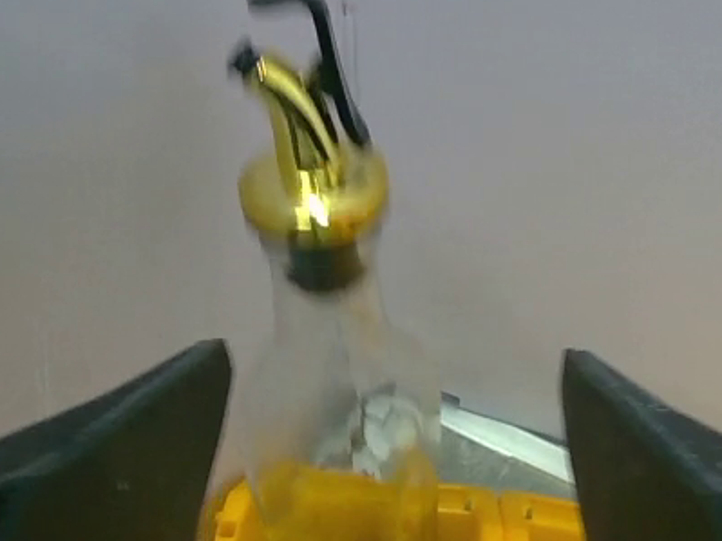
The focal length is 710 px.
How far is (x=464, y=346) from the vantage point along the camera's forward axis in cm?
38.7

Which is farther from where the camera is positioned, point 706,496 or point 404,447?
point 404,447

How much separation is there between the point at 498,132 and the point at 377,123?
0.170 ft

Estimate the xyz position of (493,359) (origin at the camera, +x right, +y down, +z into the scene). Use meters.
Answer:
(0.073, 0.049, 0.384)

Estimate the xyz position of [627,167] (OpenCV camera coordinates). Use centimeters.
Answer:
(9.9, -3.8, 25.6)

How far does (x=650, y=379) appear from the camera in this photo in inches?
13.31

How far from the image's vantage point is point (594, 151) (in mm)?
258

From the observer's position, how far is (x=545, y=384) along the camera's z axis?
1.249 feet

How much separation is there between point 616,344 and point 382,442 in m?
0.175

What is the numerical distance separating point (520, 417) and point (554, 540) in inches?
3.58

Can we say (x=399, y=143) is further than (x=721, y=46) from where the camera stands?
Yes

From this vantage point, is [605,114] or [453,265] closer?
[605,114]

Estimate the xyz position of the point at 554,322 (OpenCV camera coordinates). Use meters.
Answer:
(0.095, 0.026, 0.339)

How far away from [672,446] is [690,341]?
24.3 cm

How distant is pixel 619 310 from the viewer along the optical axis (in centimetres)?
31.3

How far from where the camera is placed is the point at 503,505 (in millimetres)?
335

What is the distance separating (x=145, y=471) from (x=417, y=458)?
0.368ft

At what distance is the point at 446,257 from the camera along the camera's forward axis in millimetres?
338

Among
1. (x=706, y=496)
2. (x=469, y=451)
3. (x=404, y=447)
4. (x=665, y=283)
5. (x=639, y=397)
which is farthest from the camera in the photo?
(x=469, y=451)

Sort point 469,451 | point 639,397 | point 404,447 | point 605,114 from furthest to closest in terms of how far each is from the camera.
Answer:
1. point 469,451
2. point 605,114
3. point 404,447
4. point 639,397

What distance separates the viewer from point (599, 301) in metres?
0.314

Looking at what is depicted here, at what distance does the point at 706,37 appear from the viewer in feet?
0.682

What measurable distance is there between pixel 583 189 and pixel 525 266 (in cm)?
5.7
